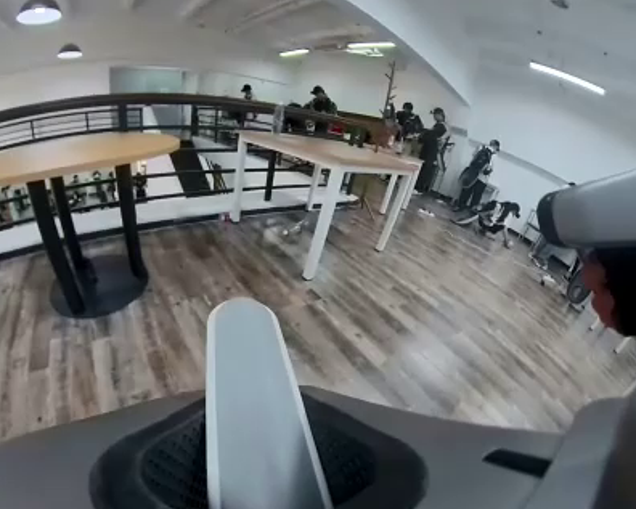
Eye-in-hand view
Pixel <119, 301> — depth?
0.912 metres.
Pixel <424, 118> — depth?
5.400 metres.
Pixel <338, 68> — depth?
5.840 metres.
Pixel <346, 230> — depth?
2.388 metres.
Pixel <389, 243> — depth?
2.397 metres.
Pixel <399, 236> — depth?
2.641 metres.
